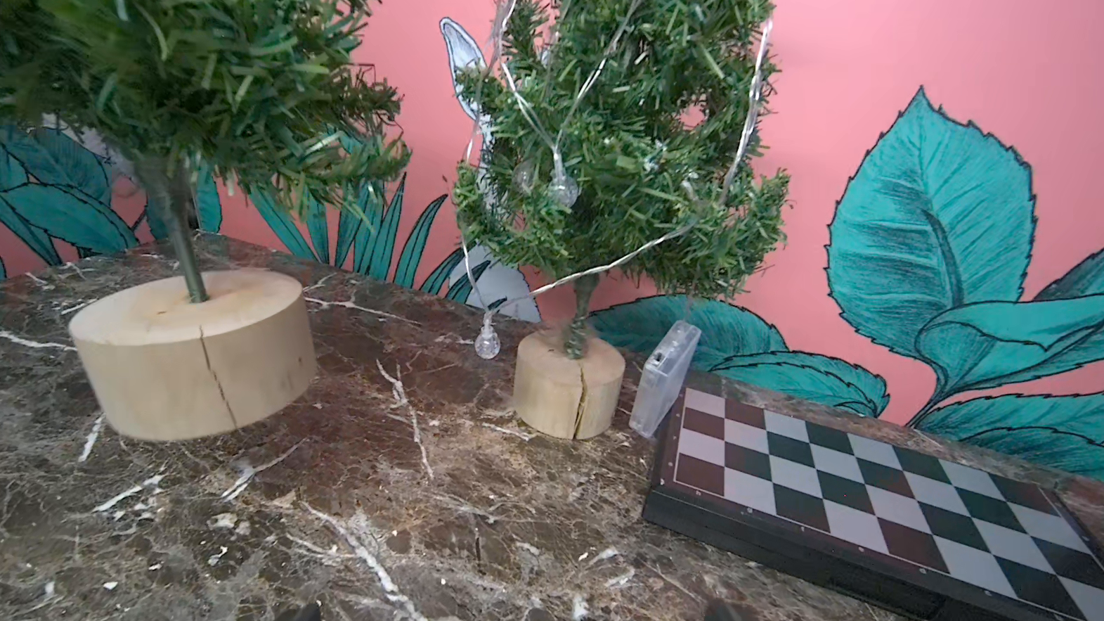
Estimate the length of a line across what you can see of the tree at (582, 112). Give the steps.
Real size ≈ 16.8 cm
Edges: (479, 112), (746, 113)
Size in pixels = √((746 - 479)² + (113 - 112)²) = 267 px
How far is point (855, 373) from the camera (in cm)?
49.2
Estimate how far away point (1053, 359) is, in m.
0.42
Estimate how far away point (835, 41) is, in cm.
40.5
